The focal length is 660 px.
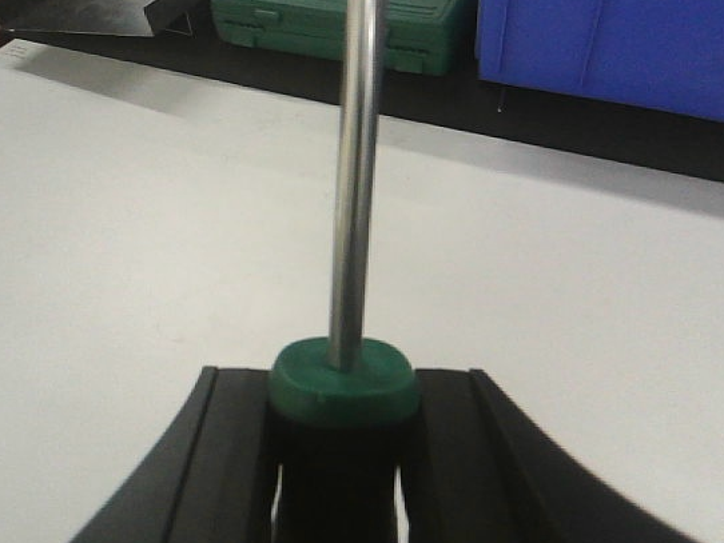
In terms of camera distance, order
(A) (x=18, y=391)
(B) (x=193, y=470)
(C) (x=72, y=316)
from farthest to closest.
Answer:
(C) (x=72, y=316) > (A) (x=18, y=391) > (B) (x=193, y=470)

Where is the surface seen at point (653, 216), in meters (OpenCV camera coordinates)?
(0.313, -0.059, 0.718)

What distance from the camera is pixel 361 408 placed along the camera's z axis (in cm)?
9.3

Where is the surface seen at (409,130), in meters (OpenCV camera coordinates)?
(0.061, -0.183, 0.845)

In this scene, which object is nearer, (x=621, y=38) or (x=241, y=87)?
(x=621, y=38)

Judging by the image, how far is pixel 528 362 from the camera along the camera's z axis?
0.598 metres

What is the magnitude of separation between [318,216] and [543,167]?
273 mm

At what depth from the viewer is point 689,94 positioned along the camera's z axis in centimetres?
74.4

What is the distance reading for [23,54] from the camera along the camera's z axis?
3.335 ft

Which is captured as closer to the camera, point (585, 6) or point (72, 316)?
point (72, 316)

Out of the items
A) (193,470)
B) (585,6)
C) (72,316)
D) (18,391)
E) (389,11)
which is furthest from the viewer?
(389,11)

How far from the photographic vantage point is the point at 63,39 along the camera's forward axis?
1.027m

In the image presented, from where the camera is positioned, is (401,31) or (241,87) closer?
(401,31)

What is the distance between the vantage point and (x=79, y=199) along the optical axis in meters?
0.773

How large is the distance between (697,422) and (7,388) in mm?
593

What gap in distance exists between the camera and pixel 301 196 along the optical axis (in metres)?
0.763

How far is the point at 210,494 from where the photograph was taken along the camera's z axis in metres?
0.076

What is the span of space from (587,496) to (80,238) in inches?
29.04

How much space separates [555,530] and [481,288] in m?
0.598

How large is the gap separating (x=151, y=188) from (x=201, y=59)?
10.43 inches

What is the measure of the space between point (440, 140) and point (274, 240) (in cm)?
25.8

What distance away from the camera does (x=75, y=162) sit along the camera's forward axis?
823mm

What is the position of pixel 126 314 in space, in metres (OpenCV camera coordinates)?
(-0.233, 0.042, 0.653)
